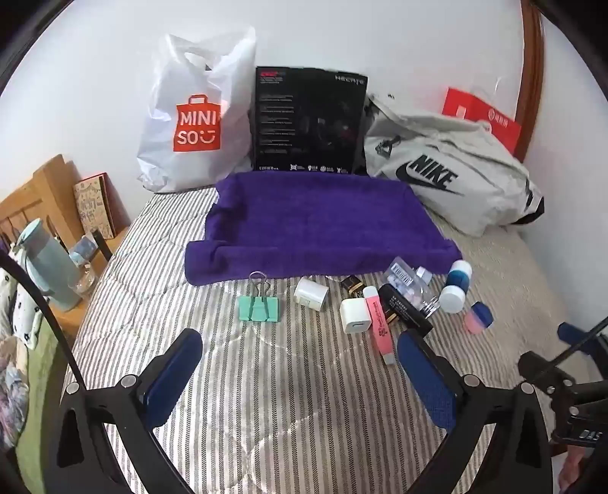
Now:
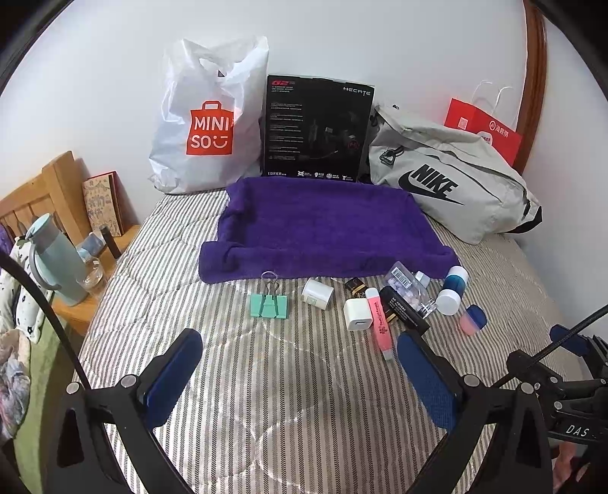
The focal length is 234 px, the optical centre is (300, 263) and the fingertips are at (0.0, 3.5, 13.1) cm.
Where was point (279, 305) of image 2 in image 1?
[269, 307]
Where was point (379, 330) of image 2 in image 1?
[378, 332]
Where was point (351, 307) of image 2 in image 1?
[348, 308]
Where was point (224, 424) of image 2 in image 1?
[213, 436]
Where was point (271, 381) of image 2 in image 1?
[262, 391]
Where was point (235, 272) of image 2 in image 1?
[223, 273]
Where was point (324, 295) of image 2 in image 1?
[318, 296]
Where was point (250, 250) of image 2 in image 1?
[238, 248]
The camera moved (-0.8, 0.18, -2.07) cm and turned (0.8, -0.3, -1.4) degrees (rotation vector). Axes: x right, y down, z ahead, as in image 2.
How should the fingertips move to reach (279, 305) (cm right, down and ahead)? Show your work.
In image 1: (269, 307)
Lens distortion: small
With the camera's turn undone = (269, 307) rotated by (-0.8, 0.3, 1.4) degrees = (269, 310)
Disparity in x = 269 - 279 = -10 px
Pixels from centre = 269 - 300 = -31 px
Depth = (focal length · move right - pixels from centre · move ahead) / disparity = (234 · (-0.8) - (-31) · (-2.07)) / (-10) = (-187.2 - 64.17) / (-10) = -251.37 / (-10) = 25.1 cm
Right of the camera = (x - centre x) · depth / focal length = (279 - 300) · 25.1 / 234 = -2.3 cm
Down from the camera = (y - centre y) · depth / focal length = (305 - 263) · 25.1 / 234 = 4.5 cm
Offset = (right, down, depth) - fingertips = (-2.3, 4.5, 25.1) - (0.0, 3.5, 13.1) = (-2.3, 1.0, 12.0) cm
Between the fingers? no
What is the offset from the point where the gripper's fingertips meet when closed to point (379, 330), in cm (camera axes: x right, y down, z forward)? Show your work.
In image 1: (378, 332)
Lens distortion: small
With the camera's turn undone = (378, 332) rotated by (-0.8, 0.3, 1.4) degrees = (378, 338)
Disparity in y = 338 - 330 = 8 px, too small to triangulate
Estimated depth ≈ 23.8 cm
Right of the camera ≈ 8.6 cm
Down from the camera ≈ 7.3 cm
Offset = (right, down, depth) - fingertips = (8.6, 7.3, 23.8) - (0.0, 3.5, 13.1) = (8.6, 3.8, 10.7) cm
Between the fingers? no
